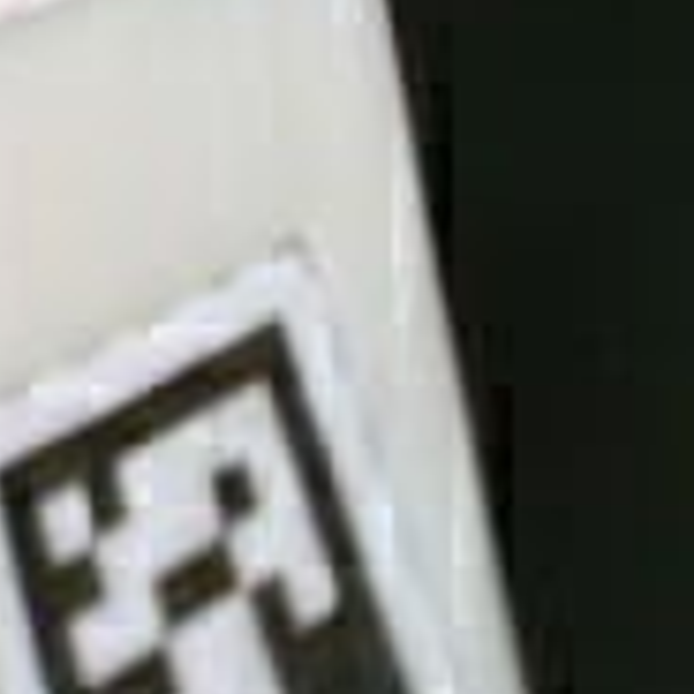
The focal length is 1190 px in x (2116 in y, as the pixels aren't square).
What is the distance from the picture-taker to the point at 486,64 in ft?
0.460

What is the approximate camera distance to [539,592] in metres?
0.116

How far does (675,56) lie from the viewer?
5.73 inches

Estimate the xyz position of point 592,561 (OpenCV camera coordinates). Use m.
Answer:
(0.023, 0.012, 0.119)

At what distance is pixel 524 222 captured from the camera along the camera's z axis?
5.22 inches

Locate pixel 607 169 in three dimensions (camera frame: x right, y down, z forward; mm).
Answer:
(28, -11, 137)

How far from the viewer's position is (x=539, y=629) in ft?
0.376

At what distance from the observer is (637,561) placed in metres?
0.120

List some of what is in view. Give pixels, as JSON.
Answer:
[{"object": "stool leg", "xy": [199, 607]}]

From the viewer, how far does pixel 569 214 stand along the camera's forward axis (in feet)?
0.441

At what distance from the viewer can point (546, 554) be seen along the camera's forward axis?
11.8cm
